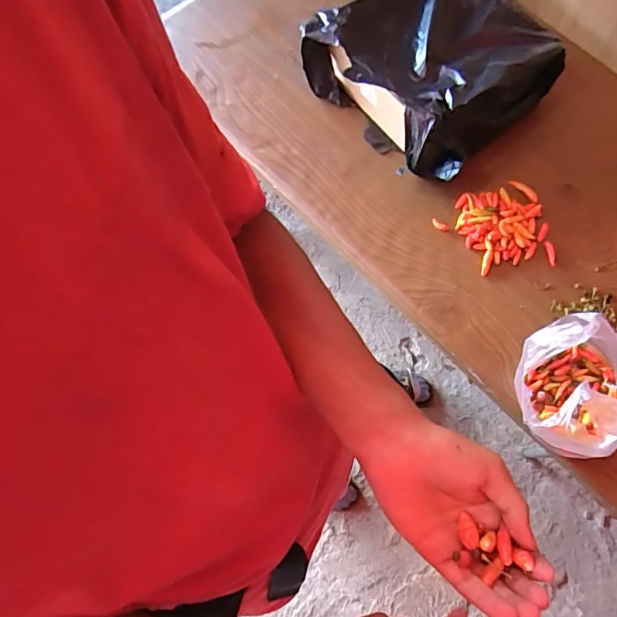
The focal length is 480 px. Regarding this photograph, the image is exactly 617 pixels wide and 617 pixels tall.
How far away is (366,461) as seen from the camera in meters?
0.31

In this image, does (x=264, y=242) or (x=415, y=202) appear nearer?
(x=264, y=242)

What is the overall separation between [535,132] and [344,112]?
338mm

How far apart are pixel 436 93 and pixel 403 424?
57.0 cm

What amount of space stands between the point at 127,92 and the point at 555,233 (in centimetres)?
70.0

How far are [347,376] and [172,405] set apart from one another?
121 mm

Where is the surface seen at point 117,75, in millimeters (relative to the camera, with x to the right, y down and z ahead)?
(-72, -93, 214)

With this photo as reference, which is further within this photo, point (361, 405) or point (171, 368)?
point (361, 405)

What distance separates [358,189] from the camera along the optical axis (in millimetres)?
820

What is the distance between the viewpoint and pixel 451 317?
71.7 centimetres

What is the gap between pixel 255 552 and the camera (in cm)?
36.3

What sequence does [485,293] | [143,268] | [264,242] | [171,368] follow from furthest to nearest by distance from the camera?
[485,293] → [264,242] → [171,368] → [143,268]

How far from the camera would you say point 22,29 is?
17.9cm

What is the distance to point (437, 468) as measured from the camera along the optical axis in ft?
0.96

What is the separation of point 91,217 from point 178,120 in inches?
3.44

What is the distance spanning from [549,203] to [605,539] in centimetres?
99.5

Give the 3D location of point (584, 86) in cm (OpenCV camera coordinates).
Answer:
(49.6, -39.6, 79.6)

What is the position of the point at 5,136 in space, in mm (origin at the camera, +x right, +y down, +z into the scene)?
(-94, -55, 177)

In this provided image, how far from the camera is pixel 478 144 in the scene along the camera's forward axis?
779 mm

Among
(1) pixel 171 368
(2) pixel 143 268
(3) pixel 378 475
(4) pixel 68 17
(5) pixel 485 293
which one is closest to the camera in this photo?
(4) pixel 68 17

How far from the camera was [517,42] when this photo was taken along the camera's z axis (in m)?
0.73

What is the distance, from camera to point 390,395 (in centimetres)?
32.1

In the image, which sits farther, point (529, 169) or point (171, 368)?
point (529, 169)
